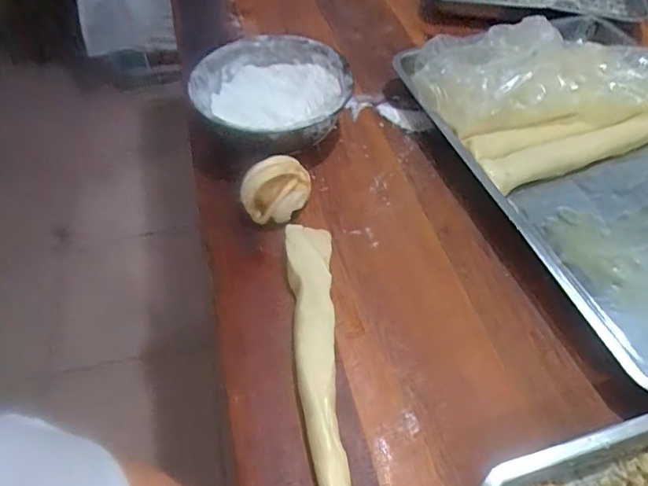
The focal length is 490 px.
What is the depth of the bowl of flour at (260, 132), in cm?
72.3
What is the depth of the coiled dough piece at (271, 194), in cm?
61.1
